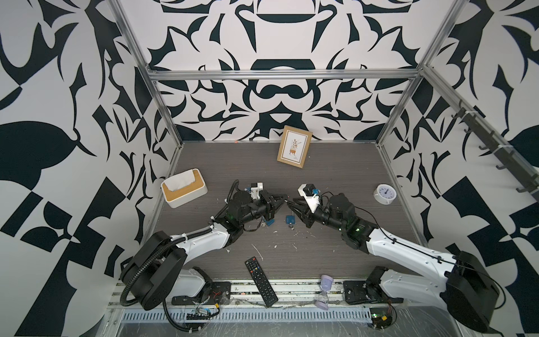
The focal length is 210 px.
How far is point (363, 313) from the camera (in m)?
0.719
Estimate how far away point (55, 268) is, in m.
0.547
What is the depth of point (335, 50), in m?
0.898
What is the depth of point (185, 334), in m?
0.679
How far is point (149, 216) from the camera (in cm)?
99.1
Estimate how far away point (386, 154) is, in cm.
125.5
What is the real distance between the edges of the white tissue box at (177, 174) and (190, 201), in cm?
13.7
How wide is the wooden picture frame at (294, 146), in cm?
15.3
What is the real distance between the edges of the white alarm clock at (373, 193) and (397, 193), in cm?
11.1
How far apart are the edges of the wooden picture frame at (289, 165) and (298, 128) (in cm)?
19.9
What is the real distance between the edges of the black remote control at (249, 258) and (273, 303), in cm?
17.2
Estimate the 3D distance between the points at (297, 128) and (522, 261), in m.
0.849
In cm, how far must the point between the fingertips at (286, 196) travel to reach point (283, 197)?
1.4
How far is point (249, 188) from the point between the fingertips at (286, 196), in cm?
14.3
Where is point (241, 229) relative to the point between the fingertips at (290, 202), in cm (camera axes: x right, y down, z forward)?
-16.5, 6.2, -11.4
